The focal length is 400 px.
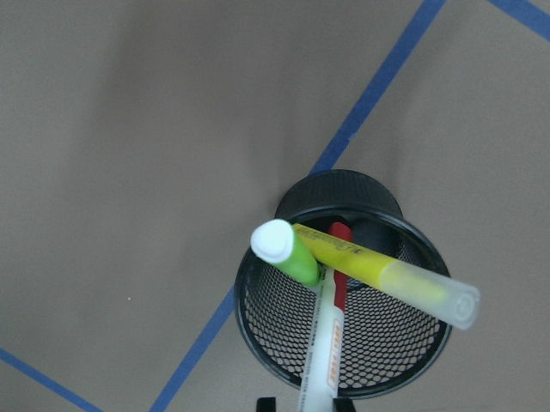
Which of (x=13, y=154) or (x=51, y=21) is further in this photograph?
(x=13, y=154)

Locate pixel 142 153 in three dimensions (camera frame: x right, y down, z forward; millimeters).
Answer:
(-86, -35, 260)

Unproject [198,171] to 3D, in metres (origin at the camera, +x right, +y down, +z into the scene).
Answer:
(-0.050, -0.024, 0.258)

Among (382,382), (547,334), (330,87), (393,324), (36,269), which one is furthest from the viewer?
(36,269)

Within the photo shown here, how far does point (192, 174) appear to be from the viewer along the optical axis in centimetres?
25.9

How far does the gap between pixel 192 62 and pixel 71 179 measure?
0.12 metres

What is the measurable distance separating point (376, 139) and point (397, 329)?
0.11 metres

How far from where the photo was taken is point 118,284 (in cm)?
28.9

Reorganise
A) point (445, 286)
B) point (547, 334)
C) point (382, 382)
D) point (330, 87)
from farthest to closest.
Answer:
point (547, 334) → point (330, 87) → point (382, 382) → point (445, 286)

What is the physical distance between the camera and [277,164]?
0.818 feet

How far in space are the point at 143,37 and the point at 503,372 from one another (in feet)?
1.04

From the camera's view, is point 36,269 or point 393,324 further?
point 36,269

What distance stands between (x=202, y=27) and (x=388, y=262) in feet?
0.56

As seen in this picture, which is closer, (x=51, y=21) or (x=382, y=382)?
(x=382, y=382)

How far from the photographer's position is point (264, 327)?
18.9cm

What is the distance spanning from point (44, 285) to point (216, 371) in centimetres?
14.5

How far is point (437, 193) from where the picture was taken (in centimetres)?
24.0

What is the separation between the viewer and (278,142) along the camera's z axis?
0.806ft

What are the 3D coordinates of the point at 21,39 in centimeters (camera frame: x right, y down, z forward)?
(-16.0, -10.7, 25.1)

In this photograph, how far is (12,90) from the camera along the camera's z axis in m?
0.26

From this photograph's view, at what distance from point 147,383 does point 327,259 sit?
0.20 meters

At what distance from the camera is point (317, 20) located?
0.22 m

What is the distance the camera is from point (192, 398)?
307 mm
